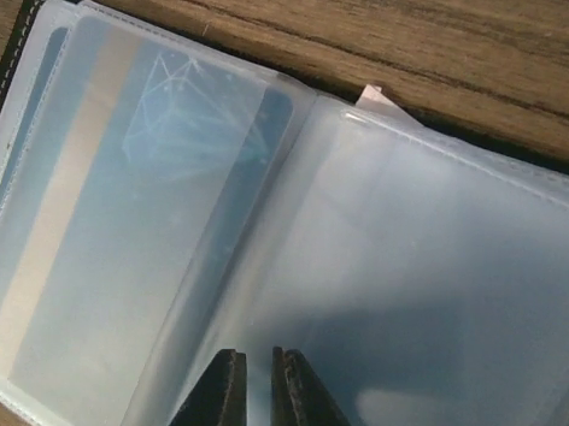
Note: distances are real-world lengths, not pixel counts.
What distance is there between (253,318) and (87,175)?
0.163 feet

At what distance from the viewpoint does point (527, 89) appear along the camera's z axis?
9.1cm

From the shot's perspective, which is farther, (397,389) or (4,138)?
(4,138)

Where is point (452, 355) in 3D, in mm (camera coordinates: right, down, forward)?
(30, 26, 86)

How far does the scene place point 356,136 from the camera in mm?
91

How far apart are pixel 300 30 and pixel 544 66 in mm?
48

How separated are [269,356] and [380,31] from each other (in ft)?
0.23

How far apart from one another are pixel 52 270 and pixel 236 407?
0.06 metres

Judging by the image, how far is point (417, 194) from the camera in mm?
88

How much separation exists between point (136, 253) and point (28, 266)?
0.106ft

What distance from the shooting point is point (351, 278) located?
0.09 meters

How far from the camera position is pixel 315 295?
0.09 metres

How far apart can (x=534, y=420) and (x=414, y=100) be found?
0.06 meters

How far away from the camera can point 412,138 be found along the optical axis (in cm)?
8.9

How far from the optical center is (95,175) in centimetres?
10.3

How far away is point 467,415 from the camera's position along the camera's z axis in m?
0.09

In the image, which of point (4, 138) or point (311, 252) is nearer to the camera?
point (311, 252)

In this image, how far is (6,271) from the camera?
0.11 meters

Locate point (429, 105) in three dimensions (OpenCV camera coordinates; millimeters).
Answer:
(29, -21, 95)

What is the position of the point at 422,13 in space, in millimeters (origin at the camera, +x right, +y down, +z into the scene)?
(28, -40, 96)
